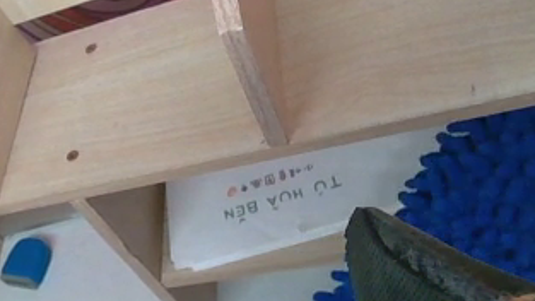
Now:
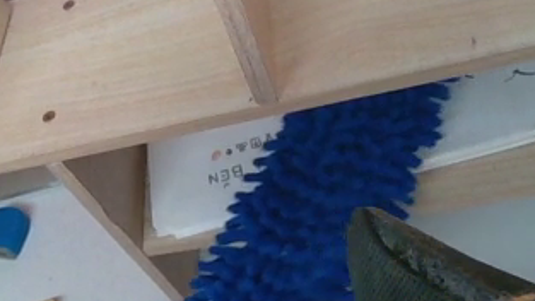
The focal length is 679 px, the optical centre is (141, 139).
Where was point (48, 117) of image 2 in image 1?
[72, 156]
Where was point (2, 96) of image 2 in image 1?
[28, 136]
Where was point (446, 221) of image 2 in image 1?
hidden
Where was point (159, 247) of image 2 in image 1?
[177, 279]
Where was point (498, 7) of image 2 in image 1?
[496, 56]
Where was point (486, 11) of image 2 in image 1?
[485, 59]
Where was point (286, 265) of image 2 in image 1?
moved
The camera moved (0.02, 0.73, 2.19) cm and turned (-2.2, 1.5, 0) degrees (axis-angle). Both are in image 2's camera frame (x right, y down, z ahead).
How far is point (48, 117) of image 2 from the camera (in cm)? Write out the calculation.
In image 1: (72, 156)
Lens distortion: small
Without the rotation = (72, 156) rotated by (2.2, -1.5, 0) degrees = (54, 130)
Disparity in y = 130 - 117 = 13 px
Pixels from centre = 130 - 139 = -9 px
Depth = (focal length * move down - pixels from centre * move ahead) / disparity = (679 * 0.73 - (-9) * 2.19) / 13 = (495.67 - (-19.71)) / 13 = 515.38 / 13 = 39.6 cm
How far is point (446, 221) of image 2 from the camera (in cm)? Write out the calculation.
In image 1: hidden, so can't triangulate
Depth by eye ≈ 52.6 cm
